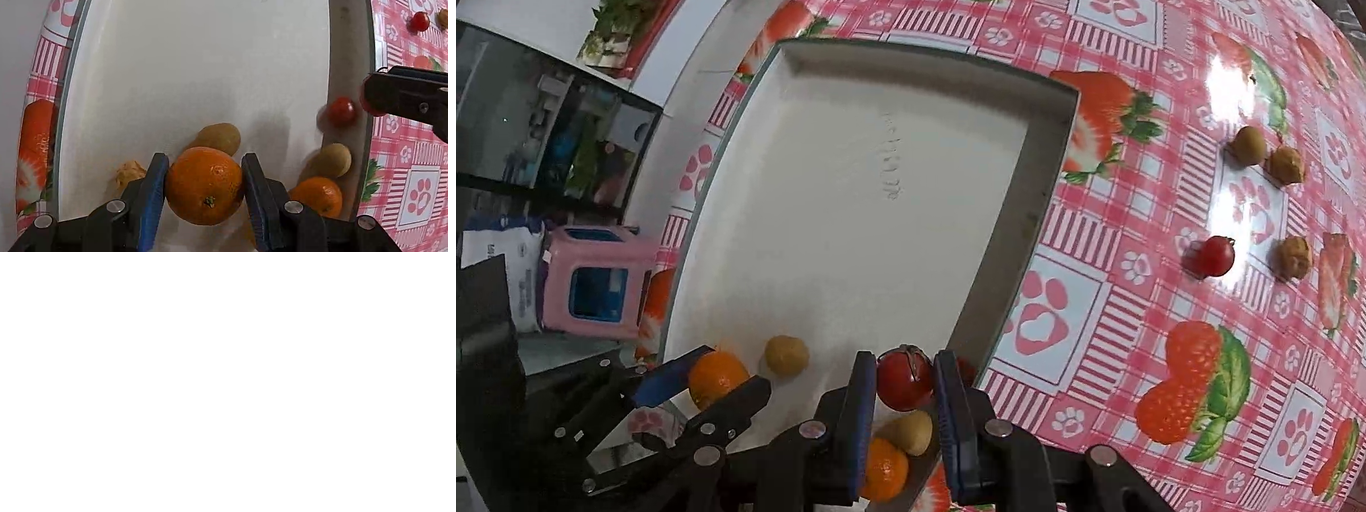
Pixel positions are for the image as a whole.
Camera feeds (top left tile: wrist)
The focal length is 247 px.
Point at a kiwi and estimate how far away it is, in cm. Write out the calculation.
Location: (221, 139)
Opposite edges: (197, 135), (240, 141)
Size in pixels = √((240 - 197)² + (141 - 135)²) = 43 px
True size ≈ 3.0 cm
Depth = focal length × true size / size in pixels = 247 × 3.0 / 43 = 17.2 cm
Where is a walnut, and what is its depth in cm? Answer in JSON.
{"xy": [131, 171], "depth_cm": 14.5}
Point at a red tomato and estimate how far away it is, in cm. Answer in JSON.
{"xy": [342, 111], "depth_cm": 16.6}
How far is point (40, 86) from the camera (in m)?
0.144
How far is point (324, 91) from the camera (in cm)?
18.1
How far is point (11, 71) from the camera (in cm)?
21.3
